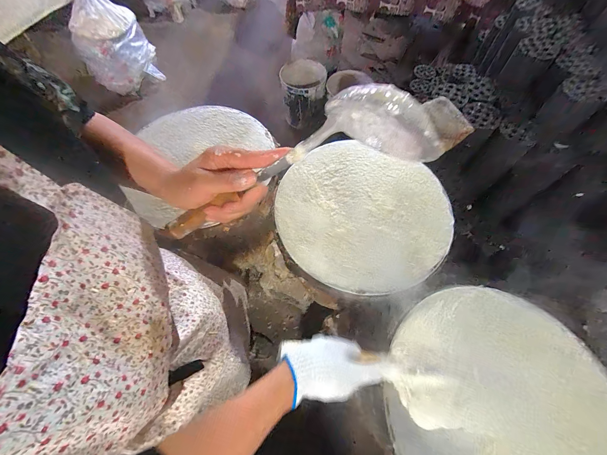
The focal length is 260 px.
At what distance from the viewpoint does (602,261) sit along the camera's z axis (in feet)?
2.283

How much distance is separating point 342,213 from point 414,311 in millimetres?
243

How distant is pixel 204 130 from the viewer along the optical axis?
2.373ft

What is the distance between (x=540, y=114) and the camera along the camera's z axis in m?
0.683

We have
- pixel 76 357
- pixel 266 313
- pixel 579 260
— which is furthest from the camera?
pixel 266 313

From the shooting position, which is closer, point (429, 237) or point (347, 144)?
point (429, 237)

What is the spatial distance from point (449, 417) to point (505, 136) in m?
0.719

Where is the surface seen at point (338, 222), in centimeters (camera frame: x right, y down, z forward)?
(7.7, -1.1, 57.7)

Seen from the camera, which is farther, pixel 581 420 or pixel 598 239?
pixel 598 239

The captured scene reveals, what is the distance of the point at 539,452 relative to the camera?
1.310 feet

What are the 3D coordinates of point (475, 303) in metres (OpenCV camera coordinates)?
(0.334, 0.147, 0.510)

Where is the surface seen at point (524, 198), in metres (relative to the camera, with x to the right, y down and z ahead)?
(0.665, -0.086, 0.788)

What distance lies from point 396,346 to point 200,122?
73.7 centimetres

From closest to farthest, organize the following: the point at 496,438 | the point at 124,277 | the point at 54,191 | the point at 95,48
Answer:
the point at 54,191 → the point at 124,277 → the point at 496,438 → the point at 95,48

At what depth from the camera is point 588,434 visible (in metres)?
0.414

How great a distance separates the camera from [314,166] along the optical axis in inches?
25.56

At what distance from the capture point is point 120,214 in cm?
28.2

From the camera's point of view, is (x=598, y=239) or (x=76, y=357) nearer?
(x=76, y=357)

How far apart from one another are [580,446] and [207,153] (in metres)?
0.690

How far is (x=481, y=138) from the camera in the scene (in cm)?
77.8

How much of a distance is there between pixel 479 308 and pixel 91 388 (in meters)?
0.584

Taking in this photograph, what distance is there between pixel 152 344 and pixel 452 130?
0.774 meters

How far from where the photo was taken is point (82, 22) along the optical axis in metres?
1.844
